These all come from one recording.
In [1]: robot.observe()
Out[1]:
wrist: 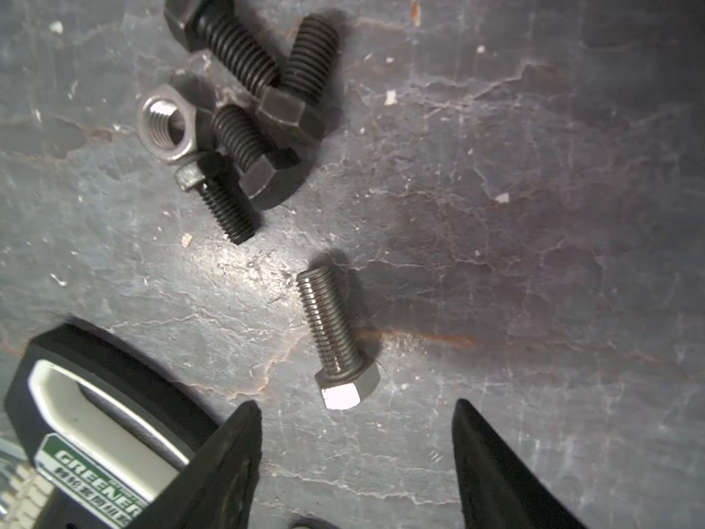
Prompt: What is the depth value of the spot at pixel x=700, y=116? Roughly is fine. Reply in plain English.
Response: The estimated depth of the spot at pixel x=700, y=116 from the camera is 4 in.

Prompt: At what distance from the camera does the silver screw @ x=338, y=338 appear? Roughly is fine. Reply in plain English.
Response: From the lens, the silver screw @ x=338, y=338 is about 5 in away.

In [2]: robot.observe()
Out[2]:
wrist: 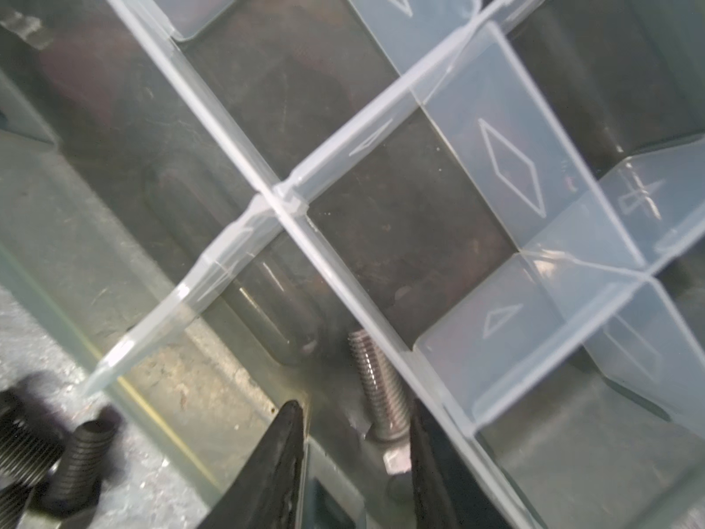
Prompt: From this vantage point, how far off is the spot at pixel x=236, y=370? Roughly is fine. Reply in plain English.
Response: The spot at pixel x=236, y=370 lies at roughly 5 in from the camera.

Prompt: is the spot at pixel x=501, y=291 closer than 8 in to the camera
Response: Yes

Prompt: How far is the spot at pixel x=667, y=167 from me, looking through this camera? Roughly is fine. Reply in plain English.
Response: The depth at the spot at pixel x=667, y=167 is 4 in.

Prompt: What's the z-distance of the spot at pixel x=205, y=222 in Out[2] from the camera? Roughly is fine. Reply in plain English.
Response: In camera coordinates, the spot at pixel x=205, y=222 in Out[2] has a depth of 5 in.

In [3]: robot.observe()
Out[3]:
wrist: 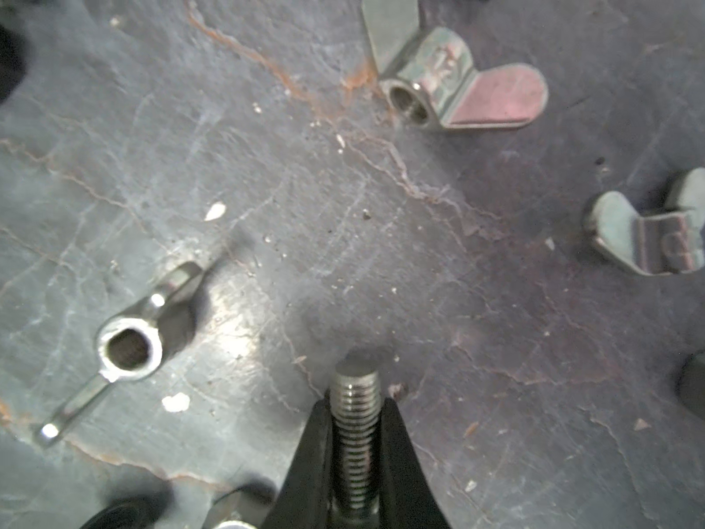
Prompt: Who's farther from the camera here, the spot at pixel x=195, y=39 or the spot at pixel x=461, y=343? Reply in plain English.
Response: Measured from the camera, the farther of the spot at pixel x=195, y=39 and the spot at pixel x=461, y=343 is the spot at pixel x=461, y=343.

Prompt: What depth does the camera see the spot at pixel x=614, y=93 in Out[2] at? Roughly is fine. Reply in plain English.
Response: The distance between the camera and the spot at pixel x=614, y=93 in Out[2] comes out to 5 in.

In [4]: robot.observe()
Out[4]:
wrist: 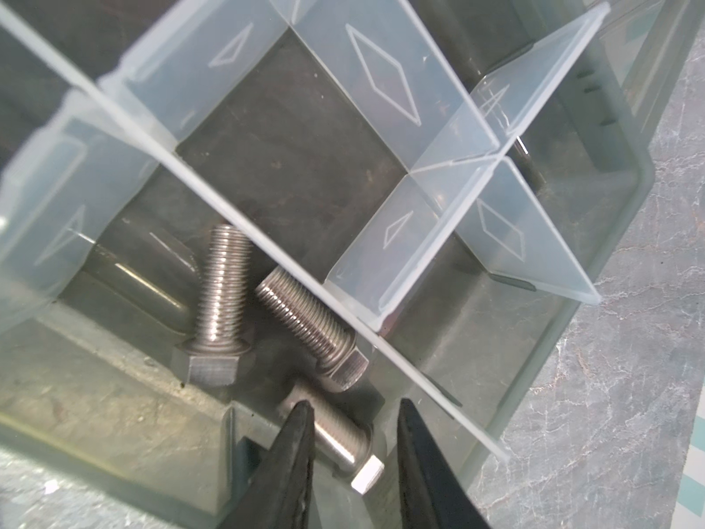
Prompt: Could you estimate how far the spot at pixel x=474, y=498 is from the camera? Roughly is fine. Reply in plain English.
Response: The spot at pixel x=474, y=498 appears at a camera distance of 7 in.

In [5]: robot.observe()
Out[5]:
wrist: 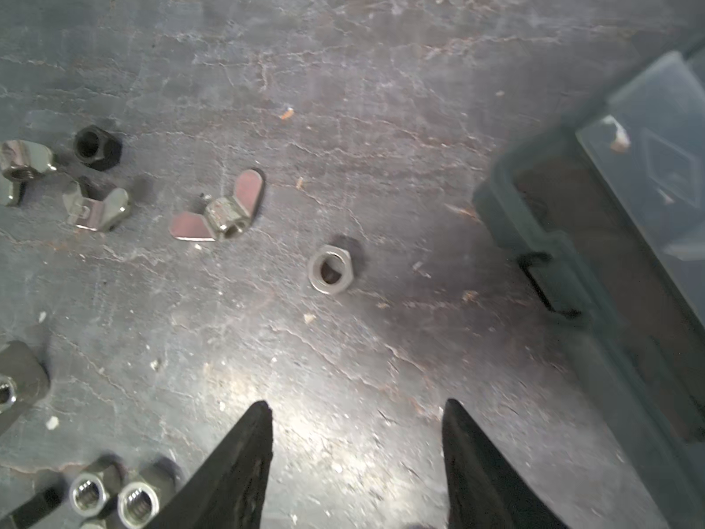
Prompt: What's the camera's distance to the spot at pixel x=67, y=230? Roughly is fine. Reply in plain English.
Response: The depth at the spot at pixel x=67, y=230 is 7 in.

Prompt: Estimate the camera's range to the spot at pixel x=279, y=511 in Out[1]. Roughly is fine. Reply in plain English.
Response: In camera coordinates, the spot at pixel x=279, y=511 in Out[1] has a depth of 7 in.

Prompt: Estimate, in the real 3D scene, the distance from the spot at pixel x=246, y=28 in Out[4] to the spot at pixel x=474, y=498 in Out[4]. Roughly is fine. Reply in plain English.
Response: The distance separating the spot at pixel x=246, y=28 in Out[4] and the spot at pixel x=474, y=498 in Out[4] is roughly 10 in.

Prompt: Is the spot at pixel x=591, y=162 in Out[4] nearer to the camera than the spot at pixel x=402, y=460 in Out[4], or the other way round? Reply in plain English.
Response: Measured from the camera, the closer of the spot at pixel x=402, y=460 in Out[4] and the spot at pixel x=591, y=162 in Out[4] is the spot at pixel x=402, y=460 in Out[4].

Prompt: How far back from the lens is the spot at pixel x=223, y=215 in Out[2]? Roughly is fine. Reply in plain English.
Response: From where the picture was taken, the spot at pixel x=223, y=215 in Out[2] is about 5 in away.

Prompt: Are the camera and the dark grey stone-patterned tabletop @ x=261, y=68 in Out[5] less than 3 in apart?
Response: No

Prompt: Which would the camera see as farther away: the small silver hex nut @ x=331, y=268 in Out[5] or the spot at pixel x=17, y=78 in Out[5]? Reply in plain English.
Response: Out of the small silver hex nut @ x=331, y=268 in Out[5] and the spot at pixel x=17, y=78 in Out[5], the one further from the camera is the spot at pixel x=17, y=78 in Out[5].

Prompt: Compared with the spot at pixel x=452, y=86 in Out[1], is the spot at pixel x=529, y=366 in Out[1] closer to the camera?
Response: No

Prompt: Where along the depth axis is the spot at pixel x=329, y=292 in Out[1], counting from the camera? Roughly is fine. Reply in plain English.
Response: The depth at the spot at pixel x=329, y=292 in Out[1] is 4 in.

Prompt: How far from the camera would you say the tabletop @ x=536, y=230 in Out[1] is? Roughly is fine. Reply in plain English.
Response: The tabletop @ x=536, y=230 in Out[1] is at a depth of 4 in.

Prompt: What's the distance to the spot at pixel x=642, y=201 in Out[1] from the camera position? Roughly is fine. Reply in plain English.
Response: Along the camera's viewing axis, the spot at pixel x=642, y=201 in Out[1] is 4 in out.

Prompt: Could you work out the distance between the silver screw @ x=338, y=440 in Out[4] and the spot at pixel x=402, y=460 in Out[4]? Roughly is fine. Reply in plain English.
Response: The distance of the silver screw @ x=338, y=440 in Out[4] from the spot at pixel x=402, y=460 in Out[4] is about 2 in.

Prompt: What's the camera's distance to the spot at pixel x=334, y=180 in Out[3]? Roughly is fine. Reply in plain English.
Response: Seen from the camera, the spot at pixel x=334, y=180 in Out[3] lies at a depth of 4 in.

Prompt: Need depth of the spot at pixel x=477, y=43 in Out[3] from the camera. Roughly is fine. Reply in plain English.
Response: The camera is separated from the spot at pixel x=477, y=43 in Out[3] by 3 in.

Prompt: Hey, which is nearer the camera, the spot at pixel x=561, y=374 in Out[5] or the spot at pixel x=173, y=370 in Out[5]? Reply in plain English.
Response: In the comparison between the spot at pixel x=561, y=374 in Out[5] and the spot at pixel x=173, y=370 in Out[5], the closer to the camera is the spot at pixel x=561, y=374 in Out[5].

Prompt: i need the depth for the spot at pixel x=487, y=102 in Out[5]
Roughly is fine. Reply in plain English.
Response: Relative to the camera, the spot at pixel x=487, y=102 in Out[5] sits at a depth of 6 in.

